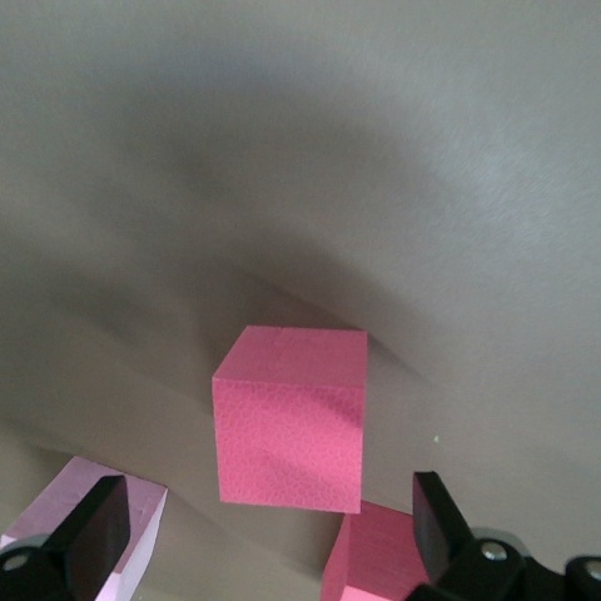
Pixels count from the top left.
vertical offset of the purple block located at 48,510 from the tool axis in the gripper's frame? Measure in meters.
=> Down by 0.055 m
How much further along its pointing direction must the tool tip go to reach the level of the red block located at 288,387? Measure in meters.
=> 0.026 m
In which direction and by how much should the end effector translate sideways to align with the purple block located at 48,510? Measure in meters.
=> Left by 0.118 m
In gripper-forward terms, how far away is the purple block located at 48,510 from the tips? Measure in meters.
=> 0.076 m
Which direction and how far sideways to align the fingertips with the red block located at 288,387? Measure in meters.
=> Right by 0.005 m
